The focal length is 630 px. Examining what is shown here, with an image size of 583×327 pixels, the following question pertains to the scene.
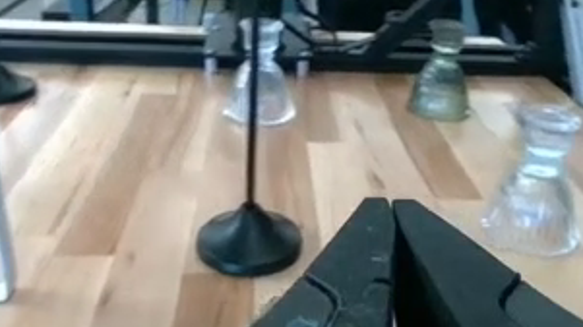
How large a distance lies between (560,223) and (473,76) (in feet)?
1.209

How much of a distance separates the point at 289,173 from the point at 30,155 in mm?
216

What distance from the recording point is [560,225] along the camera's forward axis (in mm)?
425

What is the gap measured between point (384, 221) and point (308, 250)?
0.332 metres

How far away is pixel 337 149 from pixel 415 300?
47.8 cm

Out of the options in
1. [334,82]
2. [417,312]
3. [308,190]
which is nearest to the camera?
[417,312]

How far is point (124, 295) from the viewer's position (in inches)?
14.92

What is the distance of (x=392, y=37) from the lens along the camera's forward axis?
75.4cm

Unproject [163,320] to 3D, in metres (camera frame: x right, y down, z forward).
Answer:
(-0.070, 0.087, 0.360)

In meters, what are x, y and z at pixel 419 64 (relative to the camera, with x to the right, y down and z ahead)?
(0.158, -0.121, 0.757)

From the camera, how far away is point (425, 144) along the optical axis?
1.896 feet

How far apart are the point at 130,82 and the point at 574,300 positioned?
51.0 centimetres

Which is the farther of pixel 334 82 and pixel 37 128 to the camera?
pixel 334 82

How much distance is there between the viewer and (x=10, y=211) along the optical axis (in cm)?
45.8

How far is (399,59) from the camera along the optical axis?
759 millimetres

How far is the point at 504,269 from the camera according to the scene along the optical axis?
0.077m

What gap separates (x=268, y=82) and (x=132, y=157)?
0.154 metres

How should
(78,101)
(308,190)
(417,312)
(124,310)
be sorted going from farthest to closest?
(78,101) → (308,190) → (124,310) → (417,312)

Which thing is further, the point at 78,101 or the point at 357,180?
the point at 78,101

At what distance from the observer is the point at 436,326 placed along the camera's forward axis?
0.253 ft

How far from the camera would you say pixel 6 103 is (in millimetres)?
634

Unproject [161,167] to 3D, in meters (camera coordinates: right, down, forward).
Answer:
(-0.105, 0.003, 0.525)

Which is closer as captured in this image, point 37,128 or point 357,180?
point 357,180
